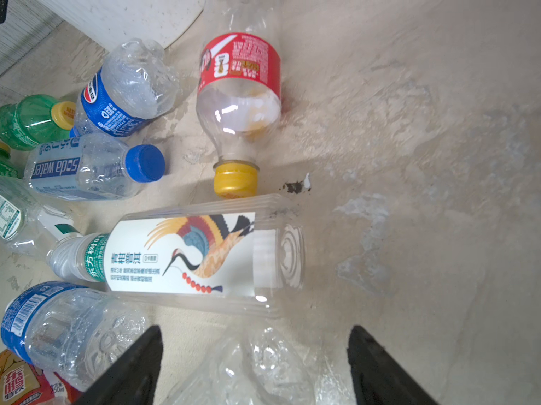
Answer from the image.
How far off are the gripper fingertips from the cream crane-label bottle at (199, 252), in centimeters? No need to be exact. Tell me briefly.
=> approx 5 centimeters
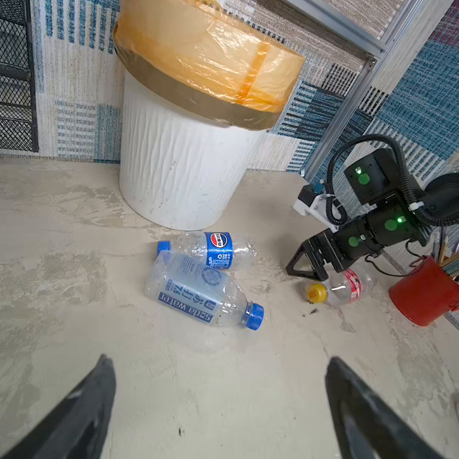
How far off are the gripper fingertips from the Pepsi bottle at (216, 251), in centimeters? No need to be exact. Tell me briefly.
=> approx 29 centimeters
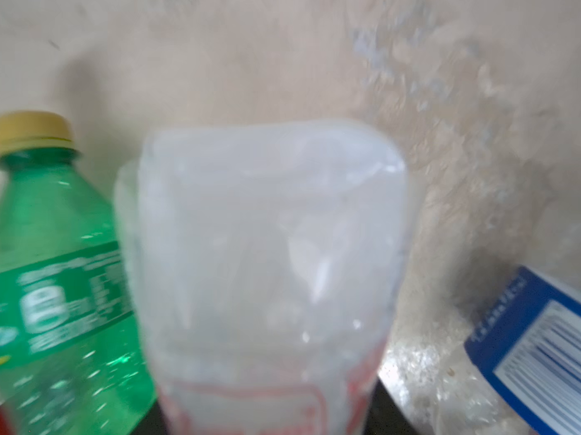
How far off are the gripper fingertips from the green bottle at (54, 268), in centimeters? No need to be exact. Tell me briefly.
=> approx 9 centimeters
